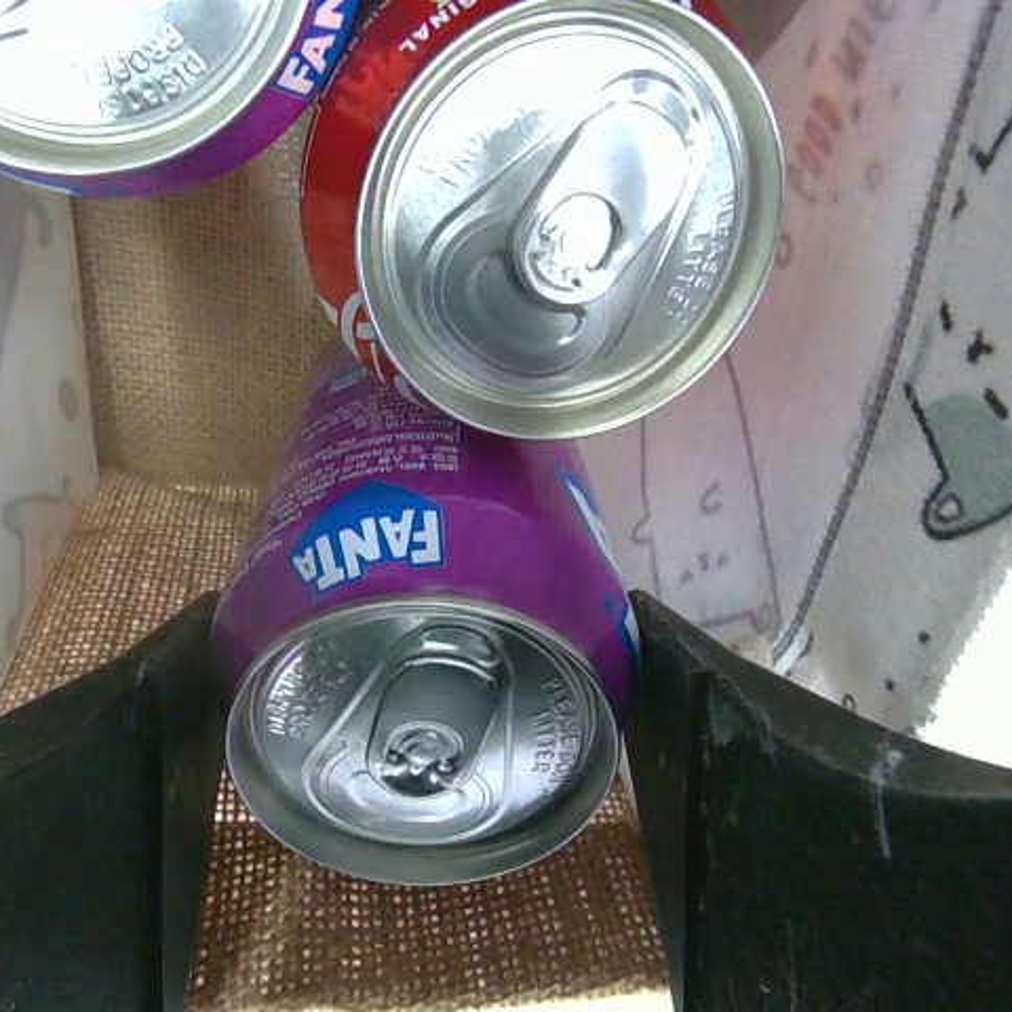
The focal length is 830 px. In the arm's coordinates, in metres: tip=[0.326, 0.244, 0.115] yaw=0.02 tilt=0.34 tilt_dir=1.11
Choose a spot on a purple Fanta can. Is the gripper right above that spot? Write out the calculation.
Purple Fanta can: pixel (426, 637)
Where the gripper would land: (427, 605)
Gap right in the image ≈ -0.004 m
Gap up in the image ≈ 0.025 m (as if seen from straight overhead; perspective puts the point's pixel below the landing spot)
Image right, in the arm's axes = (cos(yaw), sin(yaw)) = (cos(0.02), sin(0.02)) = (1.000, 0.020)
Image up, in the arm's axes = (-sin(yaw), cos(yaw)) = (-0.020, 1.000)
Move = gap right * image right + gap up * image up = -0.004 * (1.000, 0.020) + 0.025 * (-0.020, 1.000) = (-0.005, 0.025) m
Target = tip + move = (0.326, 0.244) + (-0.005, 0.025) = (0.321, 0.269) m
Length of the move = sqrt((-0.005)^2 + 0.025^2) = 0.025 m
Lined up (within 0.02 m)? 0.025 >= 0.02, so no
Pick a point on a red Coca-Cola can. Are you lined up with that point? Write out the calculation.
Red Coca-Cola can: pixel (542, 180)
Where the gripper would land: (427, 605)
Gap right in the image ≈ 0.013 m
Gap up in the image ≈ 0.076 m
Image right, in the arm's axes = (cos(yaw), sin(yaw)) = (cos(0.02), sin(0.02)) = (1.000, 0.020)
Image up, in the arm's axes = (-sin(yaw), cos(yaw)) = (-0.020, 1.000)
Move = gap right * image right + gap up * image up = 0.013 * (1.000, 0.020) + 0.076 * (-0.020, 1.000) = (0.011, 0.076) m
Target = tip + move = (0.326, 0.244) + (0.011, 0.076) = (0.337, 0.320) m
Length of the move = sqrt(0.011^2 + 0.076^2) = 0.077 m
Lined up (within 0.02 m)? 0.077 >= 0.02, so no
